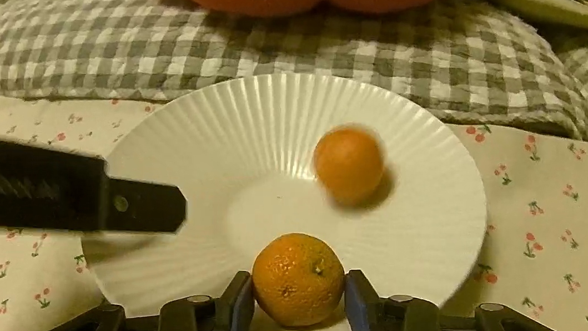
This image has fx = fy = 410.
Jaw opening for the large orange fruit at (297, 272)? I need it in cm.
approximately 3.1 centimetres
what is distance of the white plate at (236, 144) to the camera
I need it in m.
approximately 0.271 metres
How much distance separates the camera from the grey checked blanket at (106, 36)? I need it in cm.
approximately 35.5 centimetres
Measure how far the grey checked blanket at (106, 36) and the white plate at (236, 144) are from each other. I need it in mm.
approximately 206 millimetres
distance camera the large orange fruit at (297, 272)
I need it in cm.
approximately 13.1 centimetres
